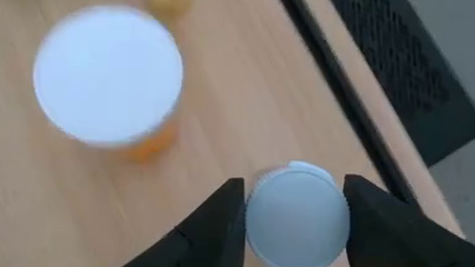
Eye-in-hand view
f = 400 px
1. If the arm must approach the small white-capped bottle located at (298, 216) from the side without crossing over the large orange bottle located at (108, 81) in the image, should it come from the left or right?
right
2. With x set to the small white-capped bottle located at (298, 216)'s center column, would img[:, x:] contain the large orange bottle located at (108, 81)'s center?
no
